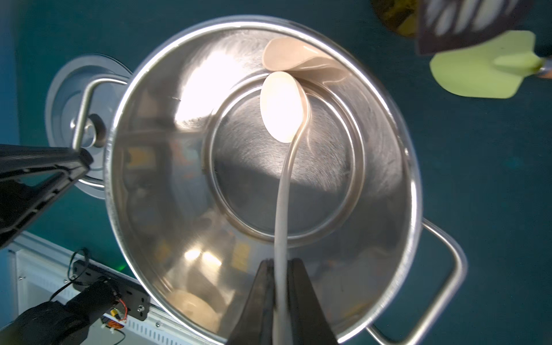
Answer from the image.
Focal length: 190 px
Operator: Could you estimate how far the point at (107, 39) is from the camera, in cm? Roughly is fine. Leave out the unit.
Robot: 35
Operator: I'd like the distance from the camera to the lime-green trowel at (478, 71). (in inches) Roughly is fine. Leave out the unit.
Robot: 10
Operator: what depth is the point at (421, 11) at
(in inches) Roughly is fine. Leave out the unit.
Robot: 3
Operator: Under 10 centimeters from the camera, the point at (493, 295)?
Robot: No
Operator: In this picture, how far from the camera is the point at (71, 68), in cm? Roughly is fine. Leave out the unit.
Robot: 37
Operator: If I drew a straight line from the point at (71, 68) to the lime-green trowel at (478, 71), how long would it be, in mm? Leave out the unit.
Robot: 661
